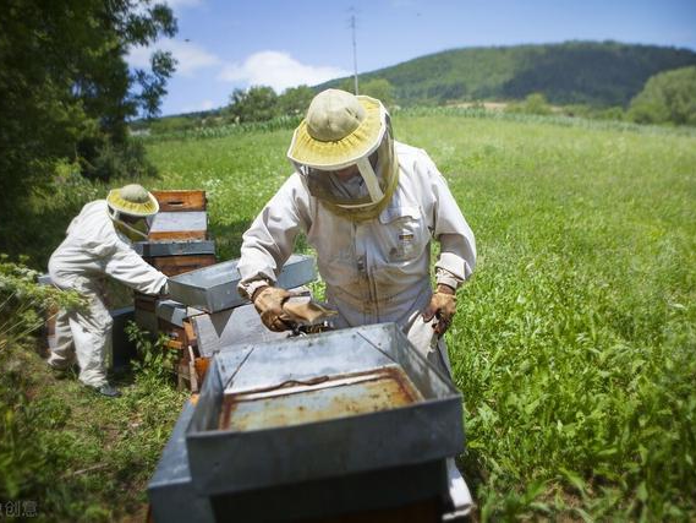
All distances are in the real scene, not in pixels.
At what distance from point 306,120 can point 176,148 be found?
80.3 feet

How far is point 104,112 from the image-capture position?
40.1 ft

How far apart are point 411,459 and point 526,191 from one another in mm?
10711

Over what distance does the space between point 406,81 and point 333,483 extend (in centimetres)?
4509

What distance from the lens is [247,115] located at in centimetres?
2522

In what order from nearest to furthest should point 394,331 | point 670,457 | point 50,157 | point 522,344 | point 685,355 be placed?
1. point 394,331
2. point 670,457
3. point 685,355
4. point 522,344
5. point 50,157

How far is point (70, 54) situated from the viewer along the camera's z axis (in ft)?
24.7

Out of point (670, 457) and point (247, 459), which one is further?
point (670, 457)

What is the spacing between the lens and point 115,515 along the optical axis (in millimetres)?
3037

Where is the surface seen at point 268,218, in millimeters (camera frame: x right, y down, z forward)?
(-433, -234, 2884)

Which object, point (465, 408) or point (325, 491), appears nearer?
point (325, 491)

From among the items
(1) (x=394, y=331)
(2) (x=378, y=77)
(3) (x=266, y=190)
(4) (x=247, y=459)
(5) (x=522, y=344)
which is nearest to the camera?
(4) (x=247, y=459)

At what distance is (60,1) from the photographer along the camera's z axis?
6.25 metres

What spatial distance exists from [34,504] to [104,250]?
278 cm

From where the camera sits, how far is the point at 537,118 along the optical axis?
46145 mm

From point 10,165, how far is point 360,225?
6.96m

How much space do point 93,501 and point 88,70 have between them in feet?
27.0

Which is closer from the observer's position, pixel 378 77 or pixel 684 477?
pixel 684 477

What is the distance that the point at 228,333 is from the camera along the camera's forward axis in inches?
154

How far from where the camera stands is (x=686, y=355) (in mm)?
3228

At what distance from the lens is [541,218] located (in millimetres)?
8734

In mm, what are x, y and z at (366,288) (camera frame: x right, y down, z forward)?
(99, 145, 2835)

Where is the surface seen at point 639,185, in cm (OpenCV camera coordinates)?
(662, -172, 1185)
